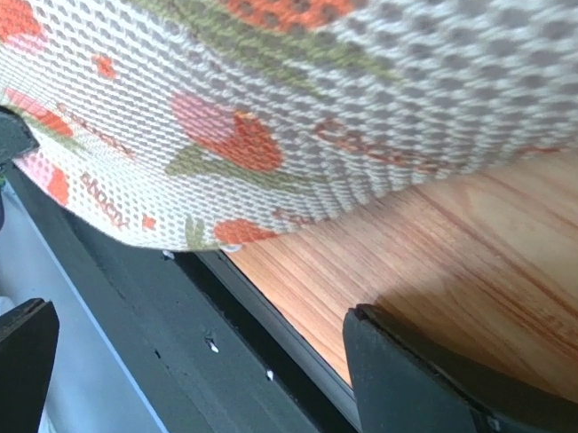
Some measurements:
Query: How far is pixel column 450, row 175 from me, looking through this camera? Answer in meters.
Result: The depth is 0.117 meters.
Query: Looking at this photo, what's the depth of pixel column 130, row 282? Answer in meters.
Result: About 0.285 meters.
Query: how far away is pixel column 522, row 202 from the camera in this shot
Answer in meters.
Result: About 0.110 meters.
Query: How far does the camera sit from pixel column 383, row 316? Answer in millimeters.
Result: About 137 millimeters.
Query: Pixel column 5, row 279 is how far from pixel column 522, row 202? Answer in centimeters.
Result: ~64.2 centimeters
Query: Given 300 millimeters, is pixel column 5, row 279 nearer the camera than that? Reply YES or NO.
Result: NO
